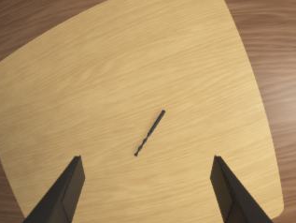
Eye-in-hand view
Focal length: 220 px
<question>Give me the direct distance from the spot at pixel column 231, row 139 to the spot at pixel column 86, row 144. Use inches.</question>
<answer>The distance is about 7 inches.</answer>
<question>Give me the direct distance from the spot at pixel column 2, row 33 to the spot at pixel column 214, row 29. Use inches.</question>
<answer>The distance is about 12 inches.</answer>
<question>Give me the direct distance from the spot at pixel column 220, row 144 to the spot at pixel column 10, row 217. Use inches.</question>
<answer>The distance is about 14 inches.</answer>
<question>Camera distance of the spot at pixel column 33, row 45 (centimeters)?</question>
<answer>Around 27 centimeters.</answer>
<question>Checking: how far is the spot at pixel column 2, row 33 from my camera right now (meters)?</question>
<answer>It's roughly 0.28 meters from the lens.</answer>
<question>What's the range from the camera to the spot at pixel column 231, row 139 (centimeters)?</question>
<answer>I'd say 24 centimeters.</answer>
